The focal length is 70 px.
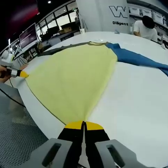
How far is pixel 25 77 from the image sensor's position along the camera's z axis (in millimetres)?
303

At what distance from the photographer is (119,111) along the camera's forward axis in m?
0.123

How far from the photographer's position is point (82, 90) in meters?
0.174

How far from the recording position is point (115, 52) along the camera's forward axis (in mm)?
281

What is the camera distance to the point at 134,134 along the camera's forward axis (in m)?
0.083

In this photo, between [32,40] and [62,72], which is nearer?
[62,72]

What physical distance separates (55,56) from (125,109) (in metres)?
0.417

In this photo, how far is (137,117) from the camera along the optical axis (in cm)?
10.4

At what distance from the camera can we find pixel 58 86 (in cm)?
19.9

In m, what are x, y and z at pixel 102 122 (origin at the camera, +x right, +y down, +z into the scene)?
(0.034, 0.068, 0.115)

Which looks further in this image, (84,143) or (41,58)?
(41,58)

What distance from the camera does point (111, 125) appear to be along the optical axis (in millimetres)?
108

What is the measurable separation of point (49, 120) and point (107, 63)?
234 mm

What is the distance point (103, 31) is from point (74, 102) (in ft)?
3.635

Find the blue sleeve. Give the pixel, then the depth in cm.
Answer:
(142, 61), 21.2 cm

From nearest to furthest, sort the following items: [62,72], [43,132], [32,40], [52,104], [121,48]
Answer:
[43,132] < [52,104] < [62,72] < [121,48] < [32,40]

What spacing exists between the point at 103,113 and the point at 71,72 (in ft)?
0.536

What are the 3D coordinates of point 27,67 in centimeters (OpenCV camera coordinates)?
(-40.8, -12.6, 42.0)
